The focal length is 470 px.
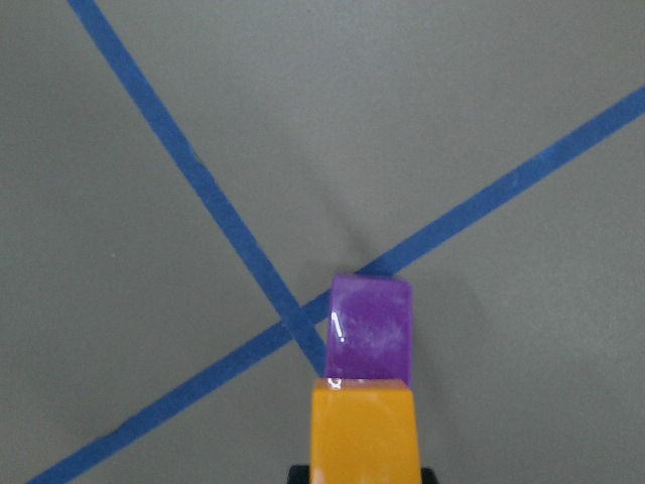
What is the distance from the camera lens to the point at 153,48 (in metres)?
0.20

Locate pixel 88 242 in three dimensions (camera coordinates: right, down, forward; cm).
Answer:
(-10.4, 0.1, 20.5)

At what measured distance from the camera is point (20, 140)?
20.5cm

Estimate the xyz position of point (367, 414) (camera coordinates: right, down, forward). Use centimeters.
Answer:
(1.3, 5.1, 13.7)

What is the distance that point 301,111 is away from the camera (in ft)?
0.65

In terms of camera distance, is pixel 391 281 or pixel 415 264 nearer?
pixel 391 281

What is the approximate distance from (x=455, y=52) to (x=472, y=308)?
0.352 ft

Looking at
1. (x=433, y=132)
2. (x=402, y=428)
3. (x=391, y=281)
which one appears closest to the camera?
(x=402, y=428)

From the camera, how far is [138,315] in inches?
8.06

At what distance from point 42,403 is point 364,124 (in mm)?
188

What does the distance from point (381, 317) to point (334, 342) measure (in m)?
0.02

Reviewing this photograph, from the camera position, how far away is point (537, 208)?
0.638 ft

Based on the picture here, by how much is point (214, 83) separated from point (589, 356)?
0.644ft

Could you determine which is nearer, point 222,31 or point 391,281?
point 391,281

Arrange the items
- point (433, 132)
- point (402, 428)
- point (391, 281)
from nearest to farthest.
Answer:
point (402, 428) < point (391, 281) < point (433, 132)

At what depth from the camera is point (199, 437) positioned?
205 mm

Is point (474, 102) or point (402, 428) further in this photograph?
point (474, 102)

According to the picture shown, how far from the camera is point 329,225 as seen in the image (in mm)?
199

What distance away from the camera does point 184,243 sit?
0.20 metres

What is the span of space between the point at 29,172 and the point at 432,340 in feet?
0.63

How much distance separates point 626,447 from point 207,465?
17.9cm

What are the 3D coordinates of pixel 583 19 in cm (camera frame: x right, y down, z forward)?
(10.7, -9.1, 19.2)

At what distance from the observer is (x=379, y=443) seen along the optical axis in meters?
0.13
